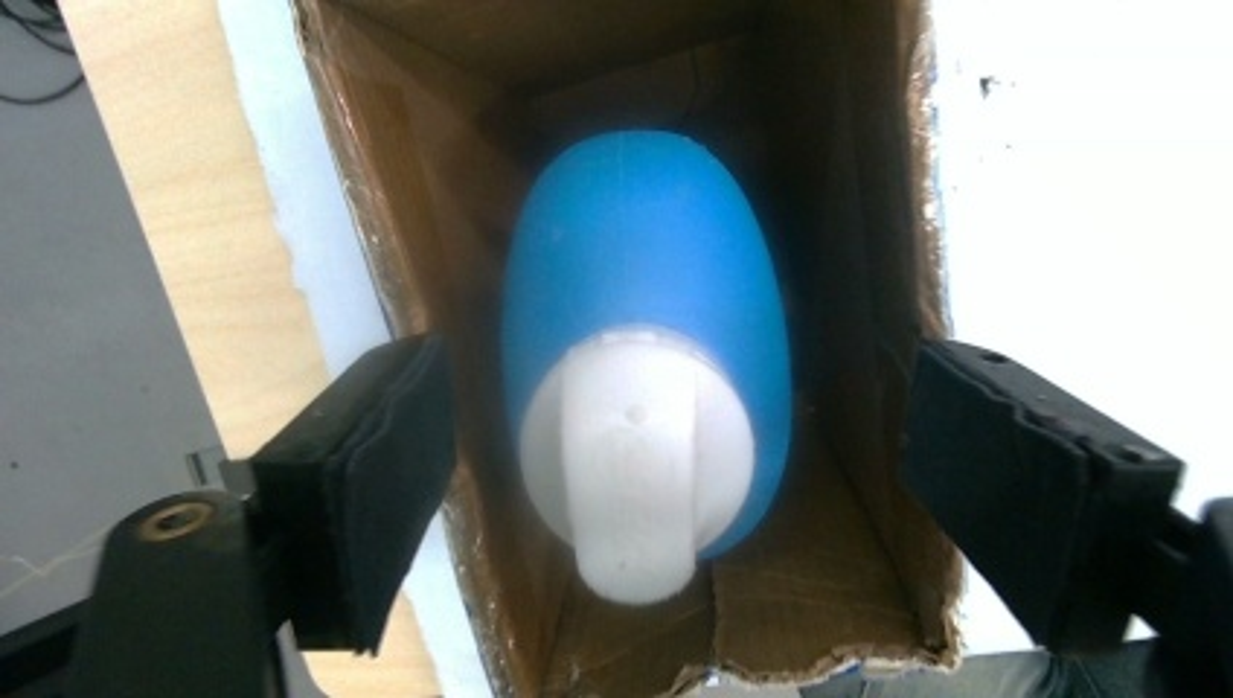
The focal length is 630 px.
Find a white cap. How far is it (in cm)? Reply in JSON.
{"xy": [635, 437], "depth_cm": 7.7}
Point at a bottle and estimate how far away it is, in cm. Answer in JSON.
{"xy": [644, 333], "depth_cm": 8.8}
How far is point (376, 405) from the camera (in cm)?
7.5
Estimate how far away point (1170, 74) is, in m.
0.236
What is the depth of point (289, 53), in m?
0.275
